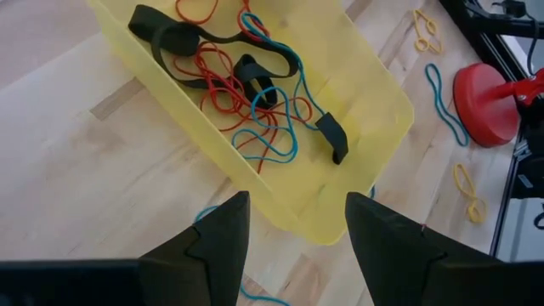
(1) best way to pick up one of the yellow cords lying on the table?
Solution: Pinch it gently near the middle with the fingertips close to the tabletop, since it's thin and floppy.
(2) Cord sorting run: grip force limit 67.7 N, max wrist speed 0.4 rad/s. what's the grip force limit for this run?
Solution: The grip force limit is 67.7 N.
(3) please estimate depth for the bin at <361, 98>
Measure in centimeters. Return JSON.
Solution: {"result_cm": 32.3}
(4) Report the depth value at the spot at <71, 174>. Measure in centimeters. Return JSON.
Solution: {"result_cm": 19.5}
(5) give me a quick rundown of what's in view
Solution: A yellow open container sits on a light wood surface, holding tangled red and blue cords plus a black strap. More blue and yellow cords lie loose on the table, near a round red object at the right. Two dark gripper fingers show at the bottom of the frame.
